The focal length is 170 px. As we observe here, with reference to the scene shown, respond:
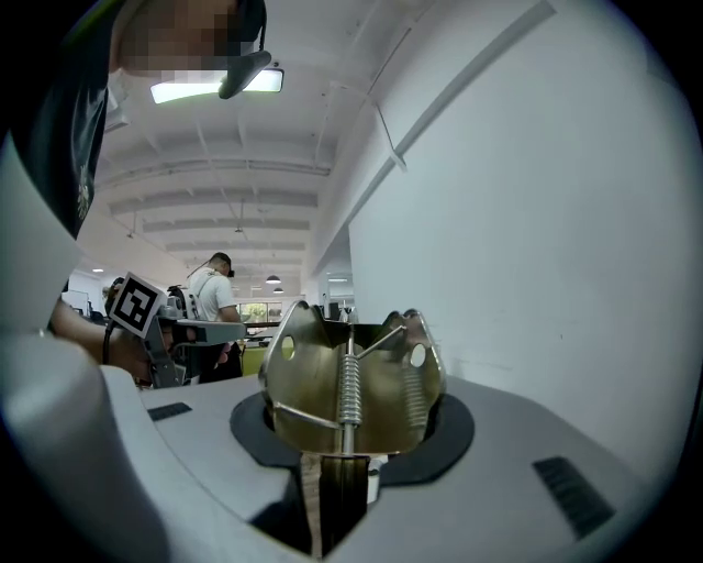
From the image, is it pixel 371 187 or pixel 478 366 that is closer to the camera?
pixel 478 366

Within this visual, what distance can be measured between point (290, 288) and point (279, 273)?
0.70m

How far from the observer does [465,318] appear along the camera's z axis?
0.62m

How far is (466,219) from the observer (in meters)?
0.60

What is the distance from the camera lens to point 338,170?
2172 mm

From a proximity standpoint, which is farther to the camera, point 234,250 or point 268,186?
point 234,250

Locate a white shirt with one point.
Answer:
(214, 296)

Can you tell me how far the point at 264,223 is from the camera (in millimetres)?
4564

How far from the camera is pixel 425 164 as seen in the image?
2.561 feet

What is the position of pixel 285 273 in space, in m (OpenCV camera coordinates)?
(-2.476, -0.230, 5.755)

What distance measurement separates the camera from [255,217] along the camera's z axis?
4.23 metres

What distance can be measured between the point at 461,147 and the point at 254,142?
270.7 centimetres

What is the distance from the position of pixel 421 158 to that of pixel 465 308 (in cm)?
85.1

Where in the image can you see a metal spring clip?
[320,397]

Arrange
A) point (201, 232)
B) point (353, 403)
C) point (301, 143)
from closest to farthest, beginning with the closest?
point (353, 403) → point (301, 143) → point (201, 232)

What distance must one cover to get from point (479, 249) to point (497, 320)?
28.2 centimetres

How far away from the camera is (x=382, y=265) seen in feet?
4.09

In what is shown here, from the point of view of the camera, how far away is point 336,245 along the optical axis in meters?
2.67

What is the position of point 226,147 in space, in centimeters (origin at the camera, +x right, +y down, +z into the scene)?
(-184.2, -191.9, 167.2)
